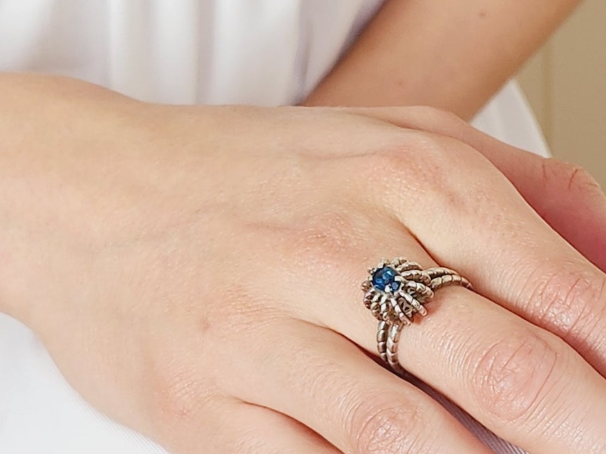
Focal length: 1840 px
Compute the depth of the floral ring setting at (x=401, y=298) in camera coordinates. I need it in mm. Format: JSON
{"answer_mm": 349}
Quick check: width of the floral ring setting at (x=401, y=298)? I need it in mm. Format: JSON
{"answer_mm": 14}
